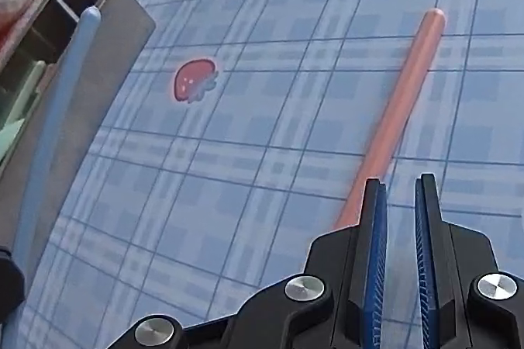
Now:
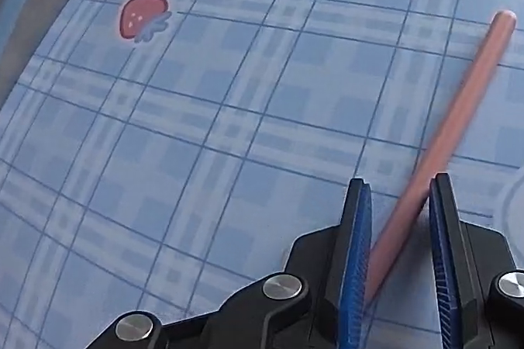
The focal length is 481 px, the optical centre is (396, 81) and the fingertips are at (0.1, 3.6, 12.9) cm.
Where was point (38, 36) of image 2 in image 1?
[103, 108]
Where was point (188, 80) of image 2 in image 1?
[237, 129]
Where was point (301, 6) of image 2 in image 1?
[331, 48]
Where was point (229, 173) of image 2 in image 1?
[277, 206]
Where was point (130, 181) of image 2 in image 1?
[191, 224]
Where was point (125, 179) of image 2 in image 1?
[187, 223]
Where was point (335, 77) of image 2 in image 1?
[365, 107]
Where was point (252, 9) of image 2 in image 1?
[288, 58]
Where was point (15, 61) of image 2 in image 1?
[84, 133]
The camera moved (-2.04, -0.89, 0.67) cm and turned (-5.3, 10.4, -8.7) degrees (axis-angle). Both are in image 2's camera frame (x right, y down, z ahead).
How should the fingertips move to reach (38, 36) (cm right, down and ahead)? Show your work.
In image 1: (103, 108)
Lens distortion: too large to triangulate
Estimated depth: about 17.5 cm
Right of the camera: about -16.5 cm
Down from the camera: about -2.1 cm
From the fingertips = (right, down, depth) - fingertips = (-16.5, -2.1, 17.5) - (0.1, 3.6, 12.9) = (-16.6, -5.7, 4.6) cm
If I closed now, would that point be between the fingertips? no
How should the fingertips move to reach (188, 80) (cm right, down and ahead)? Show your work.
In image 1: (237, 129)
Lens distortion: too large to triangulate
Estimated depth: about 15.9 cm
Right of the camera: about -7.4 cm
Down from the camera: about -0.1 cm
From the fingertips = (right, down, depth) - fingertips = (-7.4, -0.1, 15.9) - (0.1, 3.6, 12.9) = (-7.5, -3.7, 3.0) cm
If I closed now, would that point be between the fingertips? no
